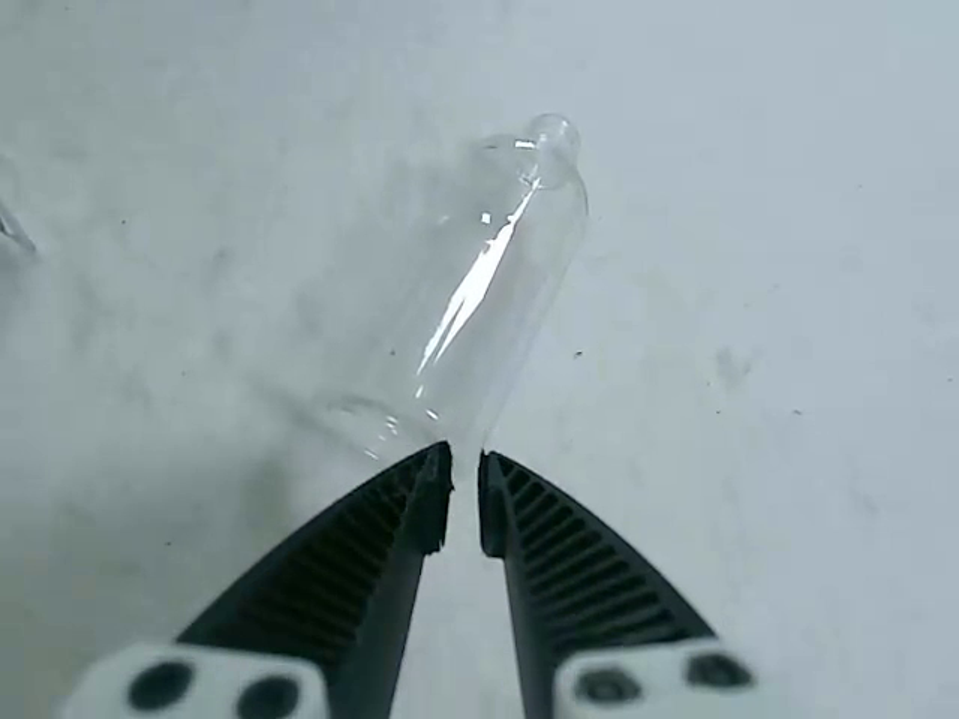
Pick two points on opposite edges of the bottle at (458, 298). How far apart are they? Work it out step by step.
True span ≈ 4.9 cm
Endpoints: (392, 266), (533, 334)
Span in the image = √((533 - 392)² + (334 - 266)²) = 157 px
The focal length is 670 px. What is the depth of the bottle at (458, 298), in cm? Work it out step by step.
Distance = focal length × true span / span in the image = 670 × 4.9 / 157 = 20.9 cm
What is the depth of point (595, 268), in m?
0.23
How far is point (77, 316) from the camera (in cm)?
17.2
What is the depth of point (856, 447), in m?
0.25
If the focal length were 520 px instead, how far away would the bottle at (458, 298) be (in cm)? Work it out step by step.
Distance = focal length × true span / span in the image = 520 × 4.9 / 157 = 16.2 cm
